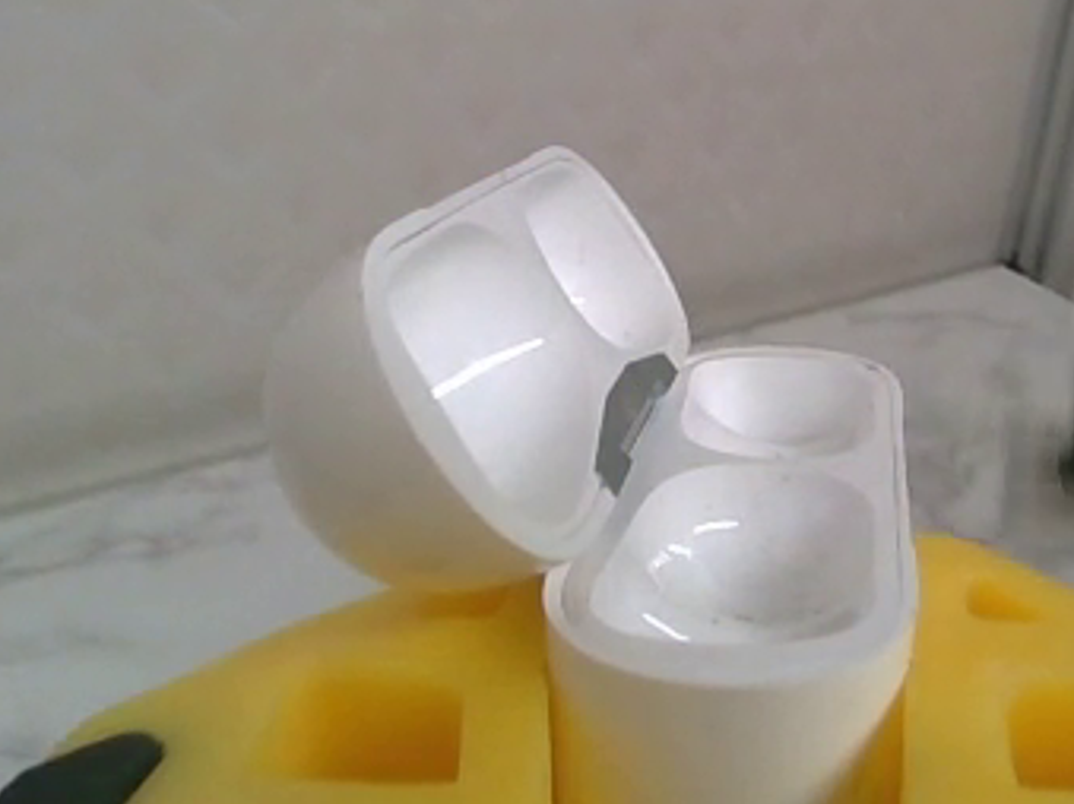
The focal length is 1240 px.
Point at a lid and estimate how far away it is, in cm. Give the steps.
Position in the image: (467, 378)
Edges: (400, 220), (563, 559)
Size in pixels = √((563 - 400)² + (559 - 220)²) = 376 px
True size ≈ 2.2 cm
Depth = focal length × true size / size in pixels = 1240 × 2.2 / 376 = 7.3 cm
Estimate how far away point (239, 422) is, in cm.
63.0
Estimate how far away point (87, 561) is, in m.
0.519
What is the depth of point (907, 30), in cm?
82.3
